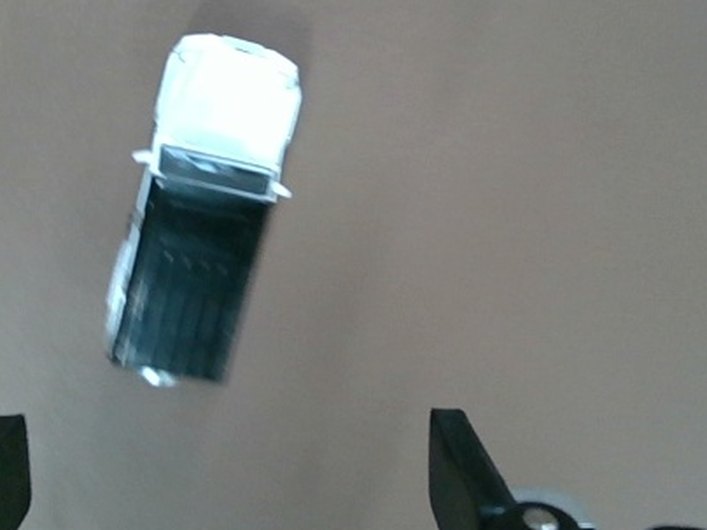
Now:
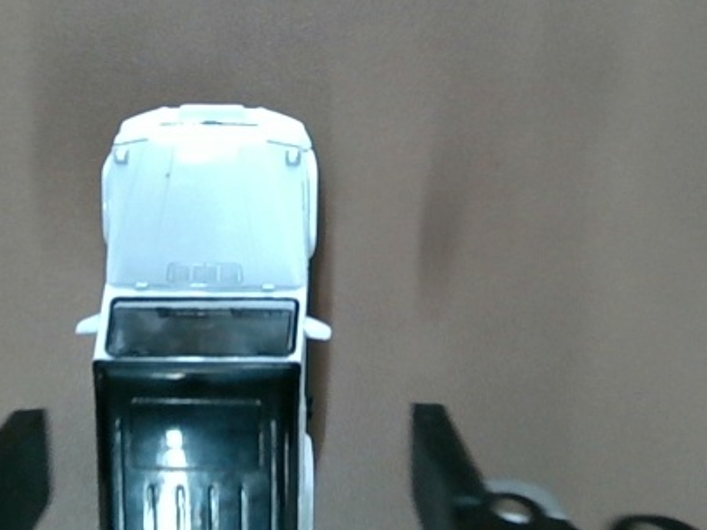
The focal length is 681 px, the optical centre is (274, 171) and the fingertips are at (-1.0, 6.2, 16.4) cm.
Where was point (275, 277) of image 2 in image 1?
[263, 155]
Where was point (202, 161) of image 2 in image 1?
[232, 73]
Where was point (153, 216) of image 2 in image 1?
[197, 99]
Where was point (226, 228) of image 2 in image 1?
[238, 117]
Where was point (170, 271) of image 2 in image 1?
[199, 136]
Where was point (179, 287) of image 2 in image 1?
[203, 146]
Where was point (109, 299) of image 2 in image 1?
[158, 143]
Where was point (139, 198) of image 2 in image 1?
[191, 86]
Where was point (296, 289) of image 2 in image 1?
[274, 165]
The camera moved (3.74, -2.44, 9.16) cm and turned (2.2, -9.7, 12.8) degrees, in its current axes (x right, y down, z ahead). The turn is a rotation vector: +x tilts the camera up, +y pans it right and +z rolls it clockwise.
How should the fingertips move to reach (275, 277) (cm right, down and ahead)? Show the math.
In image 1: (263, 155)
Lens distortion: small
Without the rotation = (263, 155) rotated by (-2.2, 9.7, -12.8) degrees = (378, 171)
Parallax in y = 171 - 277 = -106 px
Pixels from centre = 171 - 171 = 0 px
Depth = (focal length * move down - pixels from centre * move ahead) / parallax = (681 * (-2.44) - 0 * 9.16) / (-106) = (-1661.64 - 0) / (-106) = -1661.64 / (-106) = 15.7 cm
Right of the camera = (x - centre x) * depth / focal length = (275 - 274) * 15.7 / 681 = 0.0 cm
Down from the camera = (y - centre y) * depth / focal length = (277 - 171) * 15.7 / 681 = 2.4 cm
Offset = (right, down, depth) - fingertips = (0.0, 2.4, 15.7) - (-1.0, 6.2, 16.4) = (1.0, -3.8, -0.7) cm
Between the fingers? no
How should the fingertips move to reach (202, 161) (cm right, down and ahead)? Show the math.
In image 1: (232, 73)
Lens distortion: small
Without the rotation = (232, 73) rotated by (-2.2, 9.7, -12.8) degrees = (329, 98)
Parallax in x = 329 - 202 = 127 px
Pixels from centre = 329 - 274 = 55 px
Depth = (focal length * move right - pixels from centre * move ahead) / parallax = (681 * 3.74 - 55 * 9.16) / 127 = (2546.94 - 503.8) / 127 = 2043.14 / 127 = 16.1 cm
Right of the camera = (x - centre x) * depth / focal length = (202 - 274) * 16.1 / 681 = -1.7 cm
Down from the camera = (y - centre y) * depth / focal length = (161 - 171) * 16.1 / 681 = -0.2 cm
Offset = (right, down, depth) - fingertips = (-1.7, -0.2, 16.1) - (-1.0, 6.2, 16.4) = (-0.7, -6.4, -0.3) cm
Between the fingers? no
